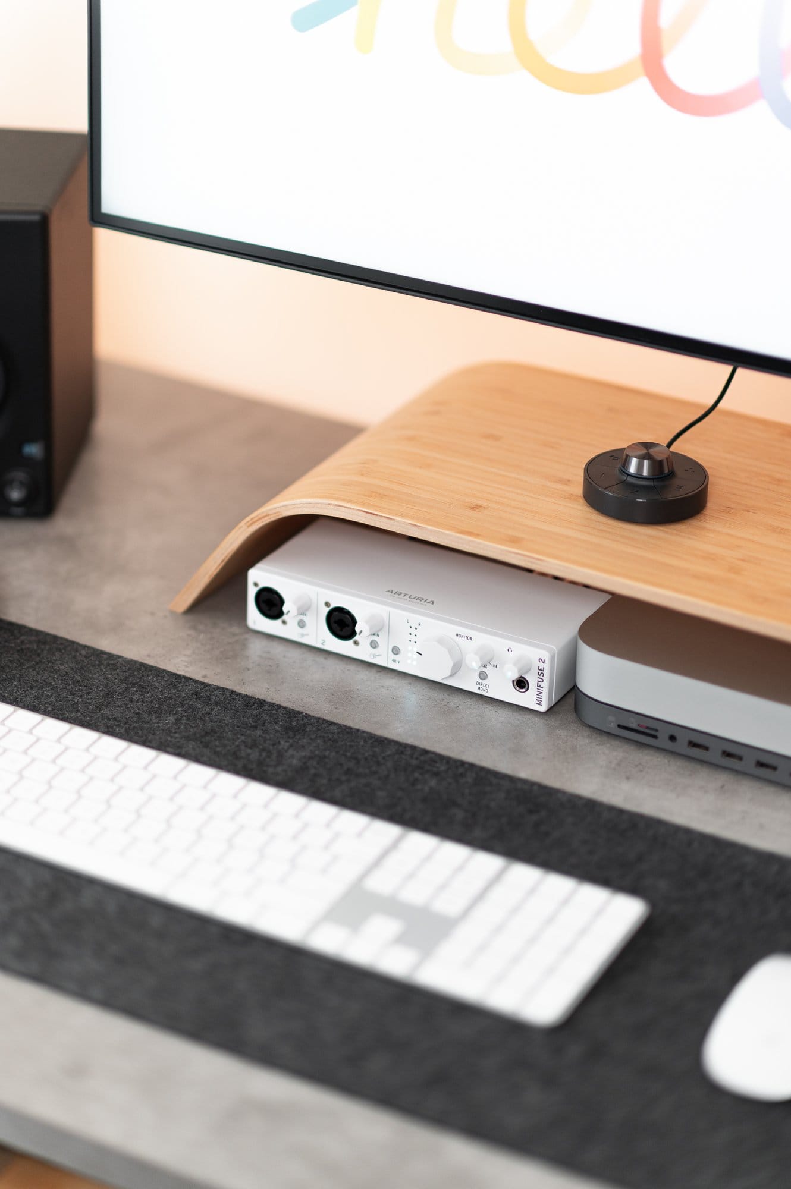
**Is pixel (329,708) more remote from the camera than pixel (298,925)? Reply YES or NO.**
YES.

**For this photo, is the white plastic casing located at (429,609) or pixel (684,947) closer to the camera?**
Pixel (684,947).

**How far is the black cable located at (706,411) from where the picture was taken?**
47.7 inches.

